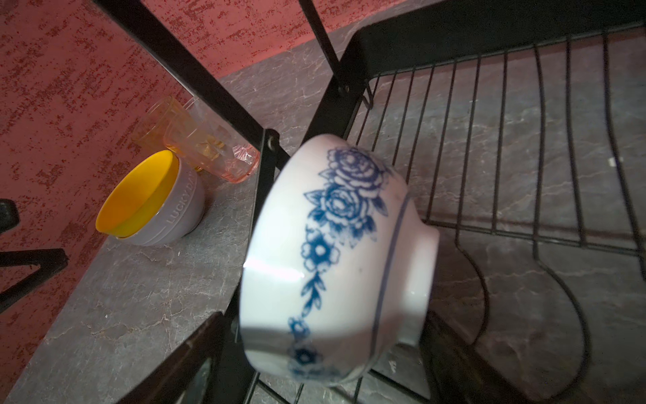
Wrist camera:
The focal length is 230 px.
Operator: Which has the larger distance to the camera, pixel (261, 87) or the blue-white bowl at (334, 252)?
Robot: pixel (261, 87)
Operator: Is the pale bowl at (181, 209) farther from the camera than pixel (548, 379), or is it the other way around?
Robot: the pale bowl at (181, 209)
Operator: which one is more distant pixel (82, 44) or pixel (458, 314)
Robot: pixel (82, 44)
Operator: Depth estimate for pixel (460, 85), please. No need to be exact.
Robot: ~21 cm
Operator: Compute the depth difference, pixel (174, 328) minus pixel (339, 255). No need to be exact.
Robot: ~18 cm
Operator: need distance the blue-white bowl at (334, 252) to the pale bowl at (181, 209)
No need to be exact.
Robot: ~25 cm
